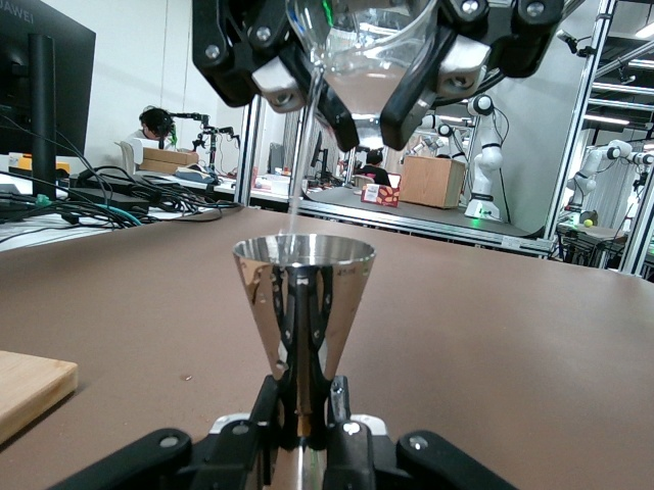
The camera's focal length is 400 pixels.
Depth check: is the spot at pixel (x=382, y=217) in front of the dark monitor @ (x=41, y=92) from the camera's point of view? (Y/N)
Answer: N
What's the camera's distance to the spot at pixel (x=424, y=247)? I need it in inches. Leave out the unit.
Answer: 42.2
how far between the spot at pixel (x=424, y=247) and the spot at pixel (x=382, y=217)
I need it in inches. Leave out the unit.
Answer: 29.3
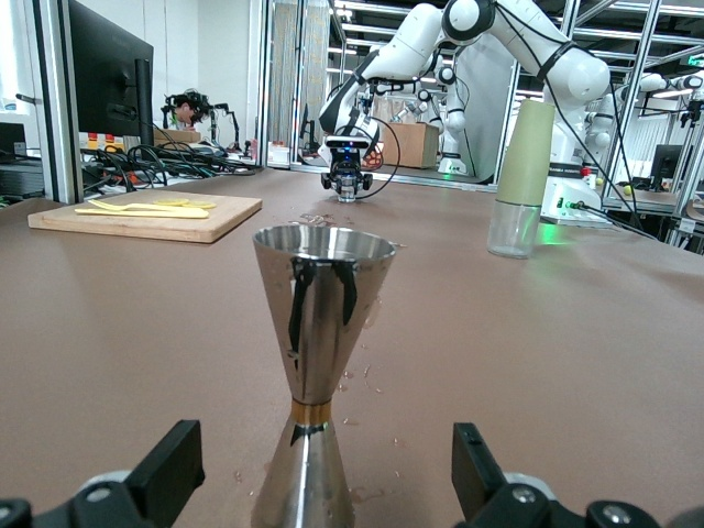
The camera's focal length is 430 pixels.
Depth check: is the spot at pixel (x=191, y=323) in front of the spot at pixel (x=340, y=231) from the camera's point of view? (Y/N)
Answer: N
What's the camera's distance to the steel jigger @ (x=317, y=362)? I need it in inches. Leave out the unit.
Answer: 5.6
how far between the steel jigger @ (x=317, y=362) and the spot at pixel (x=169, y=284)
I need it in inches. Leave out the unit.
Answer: 12.5
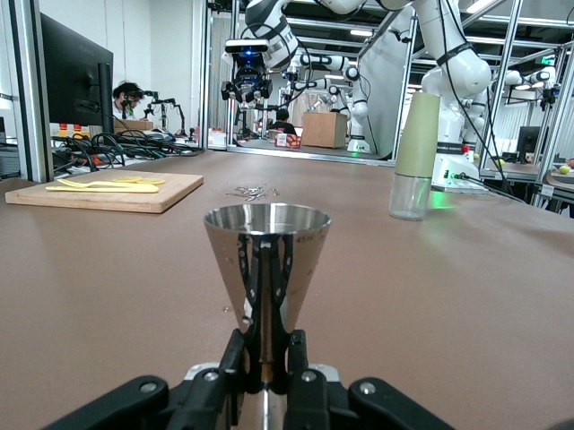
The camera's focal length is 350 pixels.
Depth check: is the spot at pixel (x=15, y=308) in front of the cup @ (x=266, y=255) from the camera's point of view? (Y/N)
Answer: N
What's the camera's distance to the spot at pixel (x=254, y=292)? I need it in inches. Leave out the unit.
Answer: 4.5
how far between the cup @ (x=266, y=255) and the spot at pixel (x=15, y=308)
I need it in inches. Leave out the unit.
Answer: 10.3
